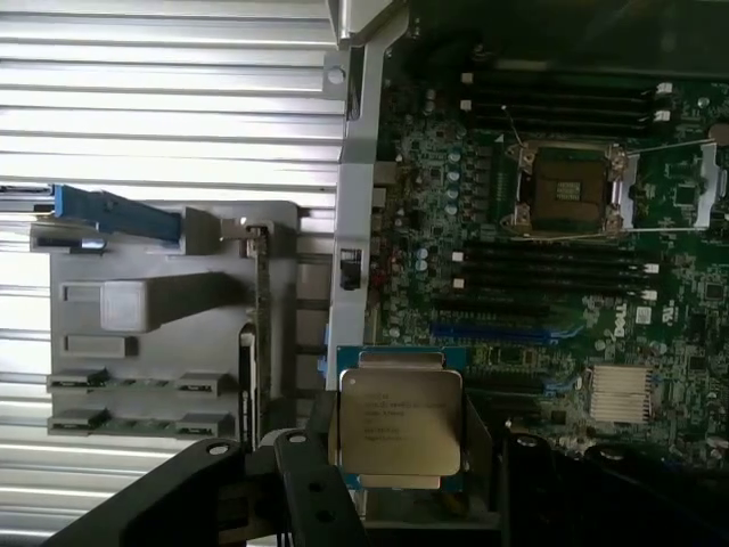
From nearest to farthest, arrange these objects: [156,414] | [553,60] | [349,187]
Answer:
[349,187]
[553,60]
[156,414]

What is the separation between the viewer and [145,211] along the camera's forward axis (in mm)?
302

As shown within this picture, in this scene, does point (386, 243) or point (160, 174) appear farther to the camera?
point (160, 174)

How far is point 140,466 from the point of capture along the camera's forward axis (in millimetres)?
396

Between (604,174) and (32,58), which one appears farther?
(32,58)

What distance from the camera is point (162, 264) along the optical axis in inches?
15.14

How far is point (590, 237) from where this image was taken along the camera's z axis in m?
0.354

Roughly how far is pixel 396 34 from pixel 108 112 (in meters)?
0.293

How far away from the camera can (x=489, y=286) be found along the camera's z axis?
0.358m

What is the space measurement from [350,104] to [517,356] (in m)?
0.242

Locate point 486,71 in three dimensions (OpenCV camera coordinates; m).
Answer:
(0.097, -0.163, 0.350)

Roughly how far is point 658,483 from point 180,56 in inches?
17.14

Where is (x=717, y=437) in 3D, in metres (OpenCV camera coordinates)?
(0.282, 0.126, 0.354)

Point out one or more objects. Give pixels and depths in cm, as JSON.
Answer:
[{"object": "chip", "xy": [400, 424], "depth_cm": 13.8}, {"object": "board", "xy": [547, 285], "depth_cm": 35.5}]

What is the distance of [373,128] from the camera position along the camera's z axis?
0.225 m

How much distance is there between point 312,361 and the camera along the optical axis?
38.4cm

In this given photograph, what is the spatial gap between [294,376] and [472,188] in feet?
0.705

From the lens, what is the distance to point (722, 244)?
1.152 feet
